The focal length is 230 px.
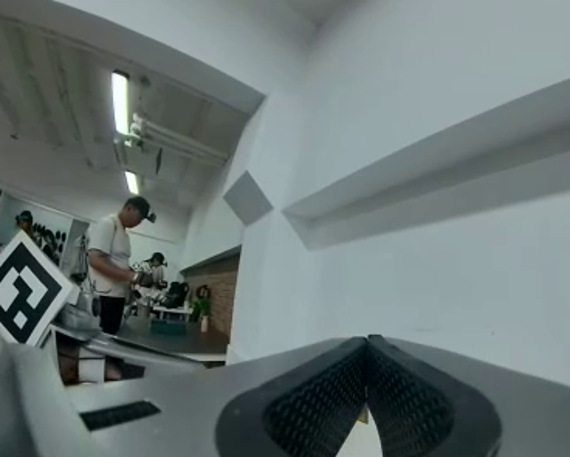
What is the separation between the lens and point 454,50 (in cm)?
39.2

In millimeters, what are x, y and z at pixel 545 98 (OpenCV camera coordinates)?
(449, -248, 213)

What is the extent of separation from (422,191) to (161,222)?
20.438 feet

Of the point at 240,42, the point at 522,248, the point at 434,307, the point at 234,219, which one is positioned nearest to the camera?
the point at 522,248

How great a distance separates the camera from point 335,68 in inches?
38.32

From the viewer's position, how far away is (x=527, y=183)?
0.317 meters

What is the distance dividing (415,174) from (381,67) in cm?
41.0

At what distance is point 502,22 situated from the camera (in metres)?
0.272

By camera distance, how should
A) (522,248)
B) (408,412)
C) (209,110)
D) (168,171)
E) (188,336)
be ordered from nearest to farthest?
(408,412) → (522,248) → (188,336) → (209,110) → (168,171)

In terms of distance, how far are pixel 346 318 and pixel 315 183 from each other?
476 millimetres

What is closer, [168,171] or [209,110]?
[209,110]

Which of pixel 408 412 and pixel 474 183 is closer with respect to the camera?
pixel 408 412

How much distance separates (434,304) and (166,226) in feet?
20.639

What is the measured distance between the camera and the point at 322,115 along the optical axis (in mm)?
920

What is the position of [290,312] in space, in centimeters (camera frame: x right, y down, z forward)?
(1.1, 33.8, 94.7)

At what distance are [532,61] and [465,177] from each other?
0.316 metres

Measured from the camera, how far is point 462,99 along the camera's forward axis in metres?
0.356

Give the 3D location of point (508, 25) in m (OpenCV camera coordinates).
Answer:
(0.458, -0.479, 0.258)

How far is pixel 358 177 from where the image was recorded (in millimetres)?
657

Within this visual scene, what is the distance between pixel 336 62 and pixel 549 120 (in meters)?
0.981

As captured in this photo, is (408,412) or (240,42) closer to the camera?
(408,412)

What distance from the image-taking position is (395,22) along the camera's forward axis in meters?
0.652

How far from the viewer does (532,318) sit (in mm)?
268
